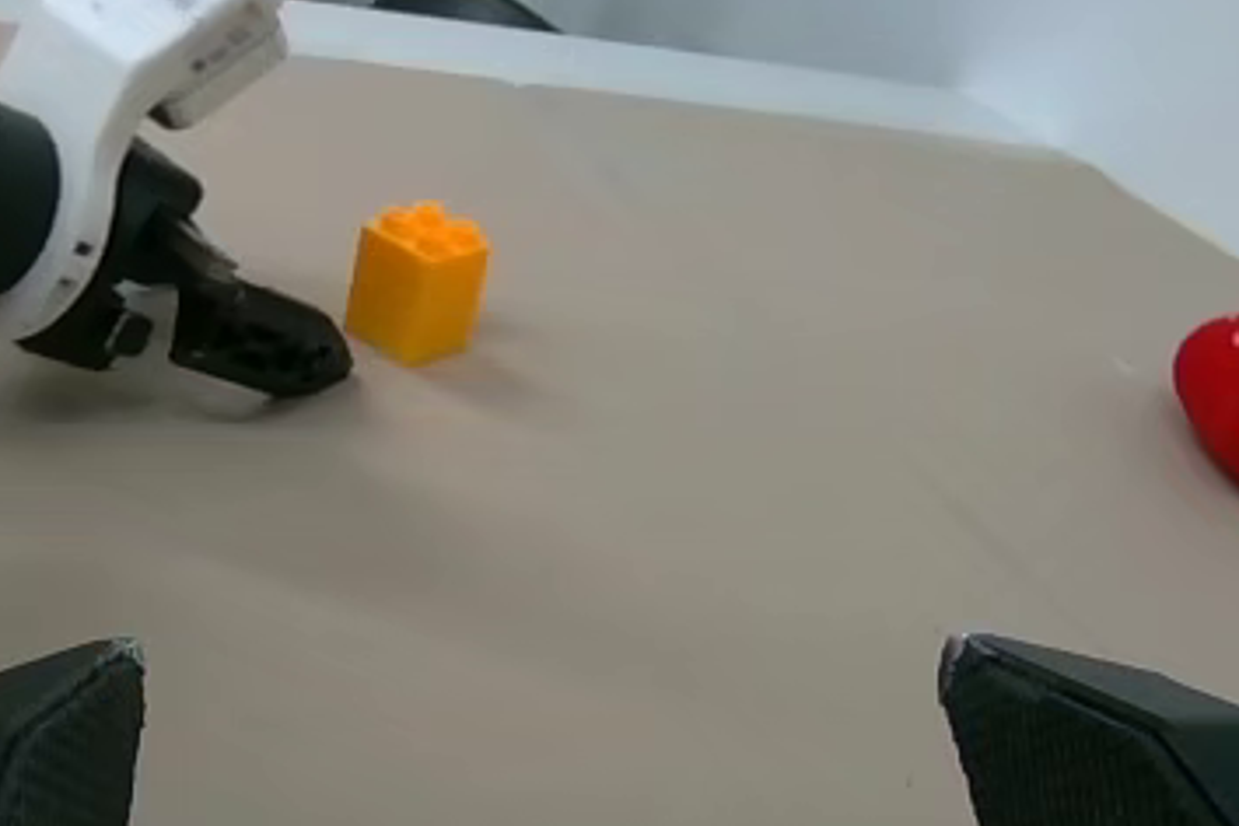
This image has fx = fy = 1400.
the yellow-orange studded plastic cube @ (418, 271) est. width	40 mm
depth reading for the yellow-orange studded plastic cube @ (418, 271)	413 mm
